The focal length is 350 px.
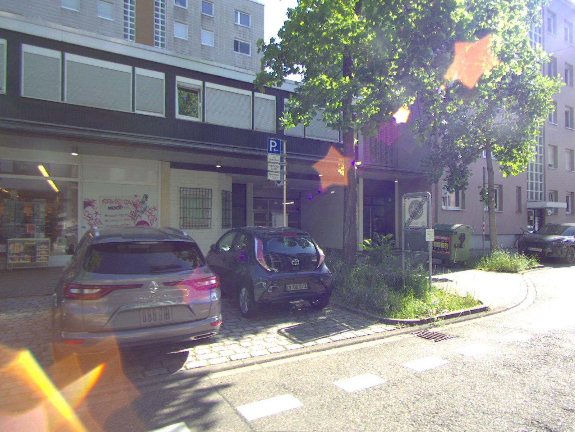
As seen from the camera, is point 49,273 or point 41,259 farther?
point 41,259

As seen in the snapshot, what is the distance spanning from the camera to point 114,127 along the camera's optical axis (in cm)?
1192

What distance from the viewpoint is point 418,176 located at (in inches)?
687

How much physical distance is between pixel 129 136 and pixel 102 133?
841 mm

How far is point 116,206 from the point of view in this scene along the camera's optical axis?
11.9 m

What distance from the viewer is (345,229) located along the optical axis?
885 centimetres

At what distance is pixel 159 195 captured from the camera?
1264 centimetres

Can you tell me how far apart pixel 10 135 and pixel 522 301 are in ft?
41.8

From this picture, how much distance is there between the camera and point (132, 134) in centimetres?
1219

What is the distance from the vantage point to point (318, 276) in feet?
19.9

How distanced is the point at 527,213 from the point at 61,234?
25577mm

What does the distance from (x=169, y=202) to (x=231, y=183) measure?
4676mm

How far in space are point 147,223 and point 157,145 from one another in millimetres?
3080

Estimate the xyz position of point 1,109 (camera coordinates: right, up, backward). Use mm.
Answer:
(-8476, 3026, -10382)

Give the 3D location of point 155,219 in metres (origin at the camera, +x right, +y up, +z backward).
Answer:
(-4.70, -0.13, -12.54)

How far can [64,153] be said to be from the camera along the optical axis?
1116 centimetres

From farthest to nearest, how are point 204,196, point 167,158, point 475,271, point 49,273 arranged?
1. point 204,196
2. point 167,158
3. point 475,271
4. point 49,273

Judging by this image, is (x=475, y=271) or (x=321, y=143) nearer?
(x=475, y=271)

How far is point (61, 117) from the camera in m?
11.2

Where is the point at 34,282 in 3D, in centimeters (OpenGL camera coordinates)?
(-580, -146, -801)

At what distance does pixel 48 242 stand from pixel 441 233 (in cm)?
1295

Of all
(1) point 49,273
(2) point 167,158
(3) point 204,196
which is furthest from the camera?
(3) point 204,196

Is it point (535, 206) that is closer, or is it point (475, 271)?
point (475, 271)
